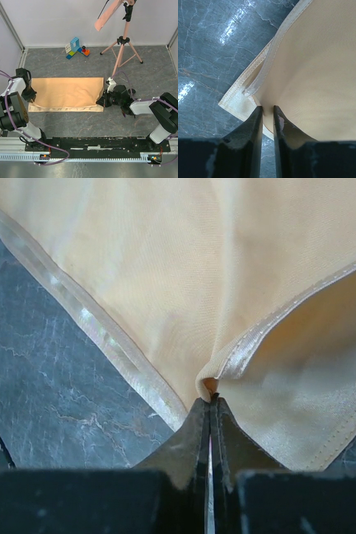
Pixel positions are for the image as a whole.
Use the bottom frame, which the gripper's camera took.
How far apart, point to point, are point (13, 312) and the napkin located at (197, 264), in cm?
22.8 cm
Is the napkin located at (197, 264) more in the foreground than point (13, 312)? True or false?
true
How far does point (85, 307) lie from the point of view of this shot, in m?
0.277 m
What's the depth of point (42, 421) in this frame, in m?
0.311 m
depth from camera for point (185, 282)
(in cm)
21.0 cm
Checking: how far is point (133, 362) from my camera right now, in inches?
9.3 in
